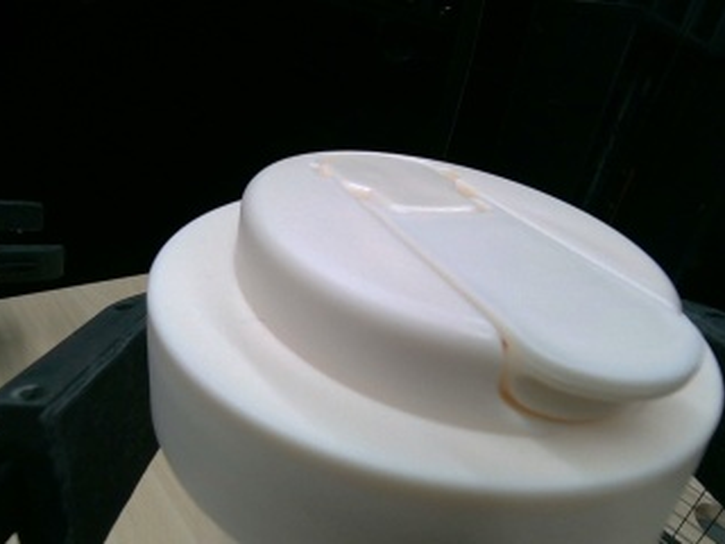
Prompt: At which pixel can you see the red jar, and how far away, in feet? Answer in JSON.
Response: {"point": null, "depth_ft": null}

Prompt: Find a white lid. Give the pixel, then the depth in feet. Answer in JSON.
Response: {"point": [422, 341], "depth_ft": 0.2}

